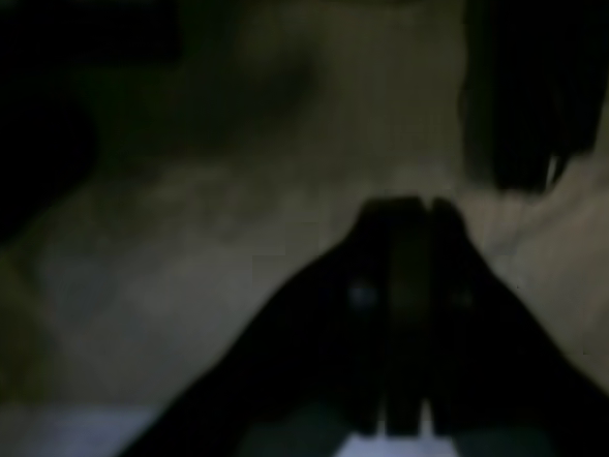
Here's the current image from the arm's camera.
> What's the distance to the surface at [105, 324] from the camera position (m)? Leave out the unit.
1.023
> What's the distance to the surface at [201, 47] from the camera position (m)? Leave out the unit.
0.690
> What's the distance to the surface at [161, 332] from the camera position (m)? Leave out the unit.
1.013
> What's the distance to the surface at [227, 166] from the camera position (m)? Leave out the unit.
0.788
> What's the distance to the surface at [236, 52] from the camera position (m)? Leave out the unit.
0.686
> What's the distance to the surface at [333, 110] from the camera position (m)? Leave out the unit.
0.710
